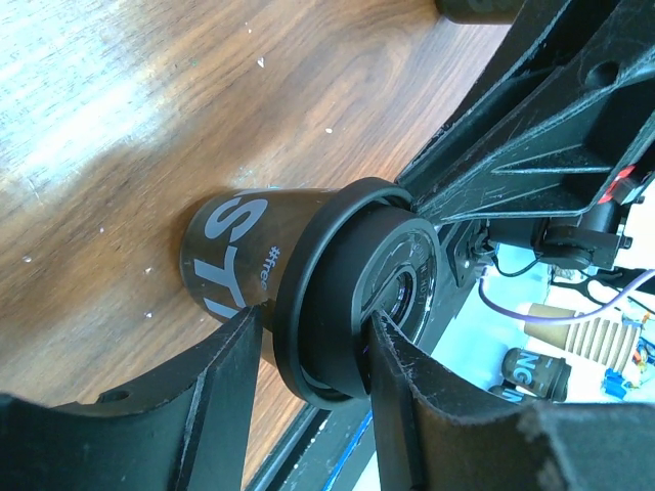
Q1. Which is nearer to us in this shot, the spot at pixel (215, 157) or the spot at pixel (53, 107)?
A1. the spot at pixel (53, 107)

Q2. does the camera sit more than 200 millimetres from the spot at pixel (360, 63)
Answer yes or no.
A2. yes

Q3. Could you estimate how far the spot at pixel (469, 230) is from the camera? (Unit: mm)
A3. about 450 millimetres

Q4. What's the camera's distance to the spot at pixel (334, 294)? (Unit: mm)
A4. about 122 millimetres

